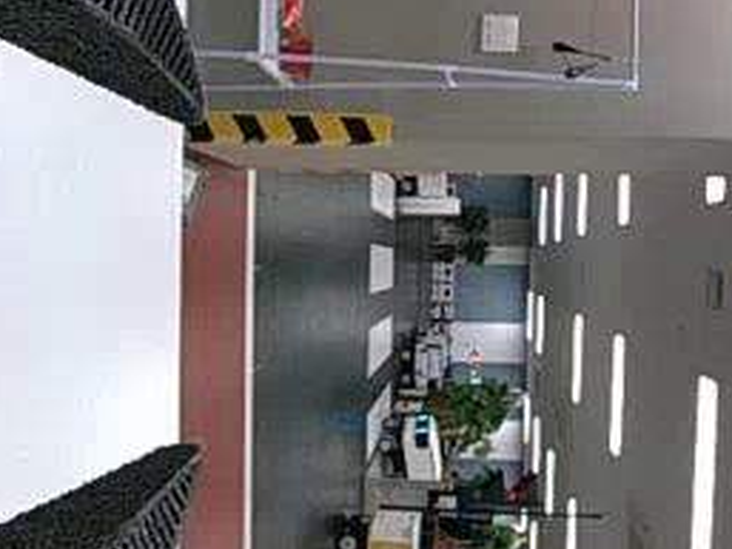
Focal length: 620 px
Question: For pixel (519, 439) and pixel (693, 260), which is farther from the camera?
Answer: pixel (519, 439)

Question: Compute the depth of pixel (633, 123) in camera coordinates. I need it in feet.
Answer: 6.4 ft

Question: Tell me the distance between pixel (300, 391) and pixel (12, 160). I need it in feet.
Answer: 13.0 ft

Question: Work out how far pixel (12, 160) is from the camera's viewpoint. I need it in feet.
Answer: 1.3 ft

